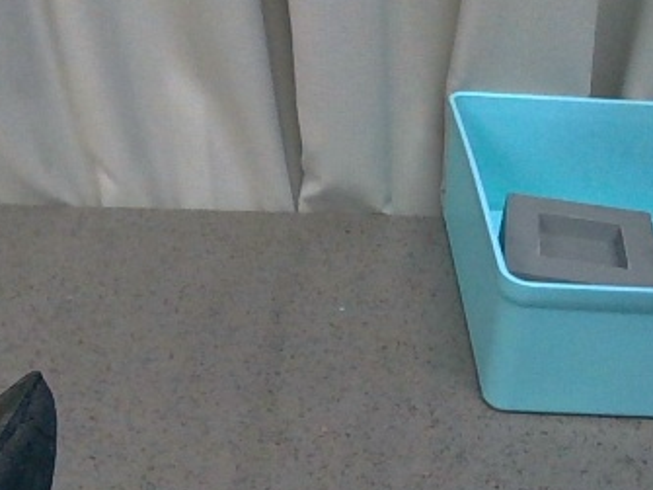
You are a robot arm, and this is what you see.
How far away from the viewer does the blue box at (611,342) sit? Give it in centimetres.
Maybe 42.2 centimetres.

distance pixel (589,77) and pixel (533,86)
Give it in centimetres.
Just about 4.3 centimetres.

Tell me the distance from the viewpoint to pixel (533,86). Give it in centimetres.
Roughly 59.8 centimetres.

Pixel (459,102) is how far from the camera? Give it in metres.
0.597 metres or so.

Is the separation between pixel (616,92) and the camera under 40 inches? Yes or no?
yes

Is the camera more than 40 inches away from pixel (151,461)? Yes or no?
no

